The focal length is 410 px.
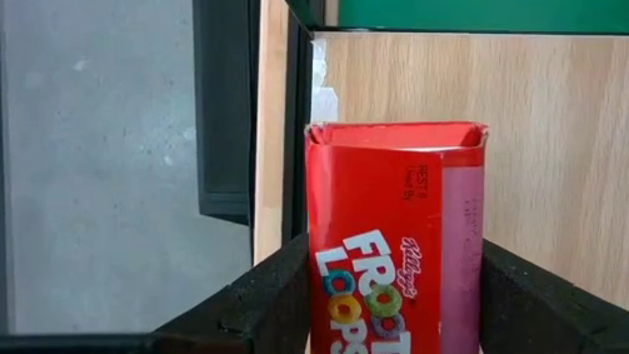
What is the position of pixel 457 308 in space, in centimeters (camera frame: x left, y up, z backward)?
(-3.1, -2.9, -8.5)

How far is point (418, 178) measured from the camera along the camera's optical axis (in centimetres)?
8.4

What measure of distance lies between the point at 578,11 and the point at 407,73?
121 millimetres

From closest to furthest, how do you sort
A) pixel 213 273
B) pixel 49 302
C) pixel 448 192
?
pixel 448 192
pixel 213 273
pixel 49 302

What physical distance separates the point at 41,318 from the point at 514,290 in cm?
154.5

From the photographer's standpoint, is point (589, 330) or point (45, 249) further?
point (45, 249)

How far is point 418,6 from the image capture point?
243 mm

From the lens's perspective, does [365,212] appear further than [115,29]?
No

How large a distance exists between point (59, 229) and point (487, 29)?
4.455ft

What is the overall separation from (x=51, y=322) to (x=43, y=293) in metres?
0.091

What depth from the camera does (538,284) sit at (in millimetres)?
71

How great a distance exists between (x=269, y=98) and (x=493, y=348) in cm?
19.9

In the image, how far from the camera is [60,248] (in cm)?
126.5

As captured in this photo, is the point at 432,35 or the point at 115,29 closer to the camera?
the point at 432,35

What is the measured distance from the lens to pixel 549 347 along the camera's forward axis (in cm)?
6.2

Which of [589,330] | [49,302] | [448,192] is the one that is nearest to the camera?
[589,330]

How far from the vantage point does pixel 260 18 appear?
0.256m

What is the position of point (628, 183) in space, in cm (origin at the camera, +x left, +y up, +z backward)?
(-15.5, -0.3, -18.5)

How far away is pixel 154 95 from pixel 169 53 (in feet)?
0.413

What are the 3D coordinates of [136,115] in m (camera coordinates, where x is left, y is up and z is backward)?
(0.499, 0.174, -1.196)

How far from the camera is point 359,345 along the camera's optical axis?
0.288ft

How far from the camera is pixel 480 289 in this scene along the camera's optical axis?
87 mm

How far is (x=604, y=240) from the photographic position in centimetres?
18.9
